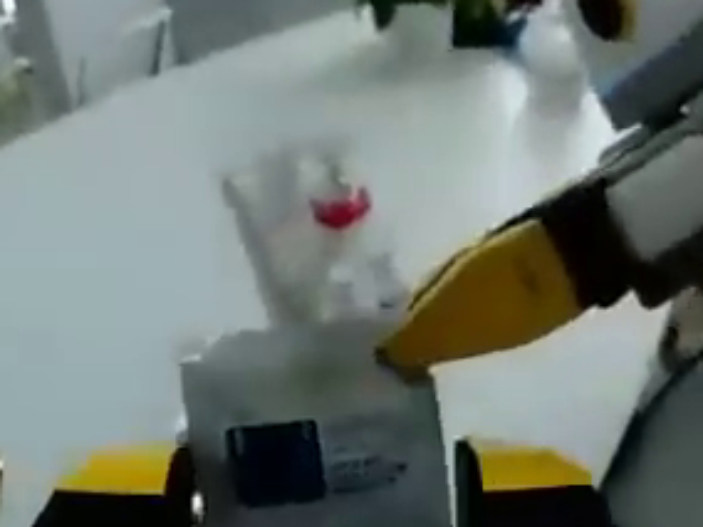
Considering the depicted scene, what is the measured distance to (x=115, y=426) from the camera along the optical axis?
36.4 cm

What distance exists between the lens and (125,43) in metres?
1.185

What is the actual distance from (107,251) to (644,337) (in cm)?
56.3

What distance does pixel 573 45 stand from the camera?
2.341 feet

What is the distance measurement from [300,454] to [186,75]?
1225 millimetres

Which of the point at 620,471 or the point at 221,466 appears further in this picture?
the point at 620,471

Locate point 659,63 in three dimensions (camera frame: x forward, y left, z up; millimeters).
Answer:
(147, -106, 65)

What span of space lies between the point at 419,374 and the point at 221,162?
0.649 meters

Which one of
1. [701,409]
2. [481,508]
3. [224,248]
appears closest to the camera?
[481,508]

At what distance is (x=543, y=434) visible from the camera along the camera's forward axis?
0.333 m

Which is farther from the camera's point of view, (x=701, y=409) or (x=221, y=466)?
(x=701, y=409)

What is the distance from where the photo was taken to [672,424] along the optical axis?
301mm

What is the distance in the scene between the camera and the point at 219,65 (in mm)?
1204

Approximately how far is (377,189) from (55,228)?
0.430 meters

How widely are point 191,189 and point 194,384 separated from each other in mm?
588

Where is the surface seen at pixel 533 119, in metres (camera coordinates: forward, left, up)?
(0.745, -0.280, 0.213)

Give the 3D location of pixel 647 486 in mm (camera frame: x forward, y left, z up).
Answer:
(280, -194, -147)

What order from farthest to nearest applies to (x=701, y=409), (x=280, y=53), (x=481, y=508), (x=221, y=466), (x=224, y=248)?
1. (x=280, y=53)
2. (x=224, y=248)
3. (x=701, y=409)
4. (x=221, y=466)
5. (x=481, y=508)

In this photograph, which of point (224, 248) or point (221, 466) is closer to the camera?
point (221, 466)

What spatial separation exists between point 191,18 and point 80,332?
3294mm

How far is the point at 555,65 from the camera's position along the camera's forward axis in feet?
2.421

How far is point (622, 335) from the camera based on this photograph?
0.393m

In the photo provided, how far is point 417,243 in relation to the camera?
0.524m
